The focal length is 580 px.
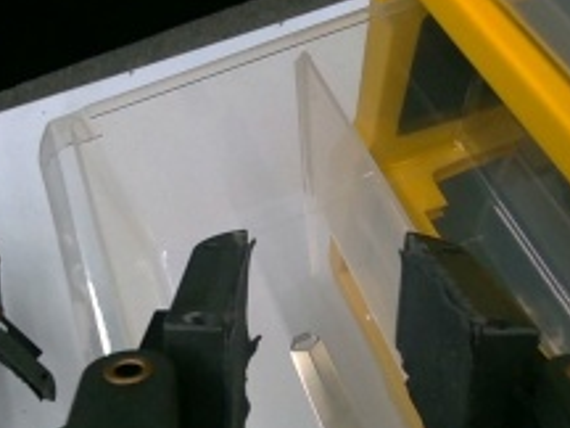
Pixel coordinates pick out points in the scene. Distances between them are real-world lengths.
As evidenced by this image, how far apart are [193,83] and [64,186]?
4.7cm

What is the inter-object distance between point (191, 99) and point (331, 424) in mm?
196

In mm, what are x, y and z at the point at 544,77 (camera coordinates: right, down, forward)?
(58, -30, 131)

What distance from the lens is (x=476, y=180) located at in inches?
9.39

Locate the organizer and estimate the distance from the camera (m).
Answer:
[555,130], 0.128 m

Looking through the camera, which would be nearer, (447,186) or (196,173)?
(196,173)

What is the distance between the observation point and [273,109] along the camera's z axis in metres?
0.19

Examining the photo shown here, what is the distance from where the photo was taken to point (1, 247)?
0.36 metres

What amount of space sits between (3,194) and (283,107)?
0.27 meters

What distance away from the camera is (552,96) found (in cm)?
12.9

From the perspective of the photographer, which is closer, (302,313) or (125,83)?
(302,313)

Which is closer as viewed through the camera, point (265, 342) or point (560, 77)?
point (560, 77)

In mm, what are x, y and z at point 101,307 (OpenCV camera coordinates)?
(-41, 21, 126)

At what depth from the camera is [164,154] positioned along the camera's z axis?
7.18 inches

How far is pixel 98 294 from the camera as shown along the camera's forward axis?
0.421 ft

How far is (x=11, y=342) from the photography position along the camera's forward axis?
24.3cm

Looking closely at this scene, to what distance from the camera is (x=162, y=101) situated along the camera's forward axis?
0.16 meters

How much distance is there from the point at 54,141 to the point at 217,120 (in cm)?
5.2
